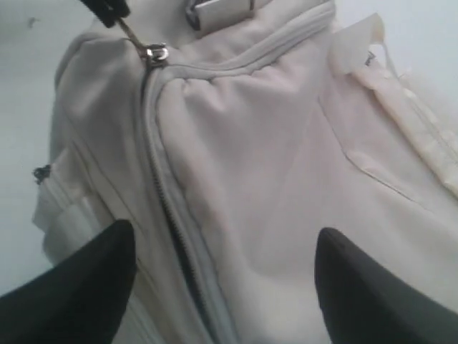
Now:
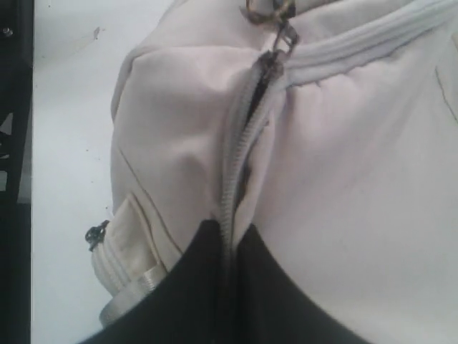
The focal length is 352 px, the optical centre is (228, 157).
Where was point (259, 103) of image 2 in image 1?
[164, 89]
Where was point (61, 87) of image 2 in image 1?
out of view
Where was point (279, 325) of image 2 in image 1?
on the gripper
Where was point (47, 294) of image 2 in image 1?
out of view
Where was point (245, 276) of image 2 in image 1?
on the gripper
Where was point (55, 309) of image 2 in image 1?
out of view
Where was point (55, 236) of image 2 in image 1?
out of view
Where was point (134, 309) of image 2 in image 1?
on the gripper
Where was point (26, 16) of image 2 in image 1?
out of view
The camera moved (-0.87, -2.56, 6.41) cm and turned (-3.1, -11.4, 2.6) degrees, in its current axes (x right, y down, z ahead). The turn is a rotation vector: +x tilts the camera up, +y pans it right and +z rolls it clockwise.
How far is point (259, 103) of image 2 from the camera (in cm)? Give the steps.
Same point in image 1: (164, 89)
Lens distortion: small
With the camera's turn undone = (164, 89) rotated by (3.1, 11.4, -2.6) degrees = (231, 72)
Shift in y = 72 − 103 = -31 px
Pixels from centre = 72 − 157 = -85 px
Depth = (focal length × move down − pixels from centre × move ahead) ÷ shift = (352 × (-2.56) − (-85) × 6.41) ÷ (-31) = (-901.12 − (-544.85)) ÷ (-31) = -356.27 ÷ (-31) = 11.5 cm
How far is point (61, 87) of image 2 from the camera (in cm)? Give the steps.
Same point in image 1: out of view, so can't triangulate
Estimated depth ≈ 36.7 cm
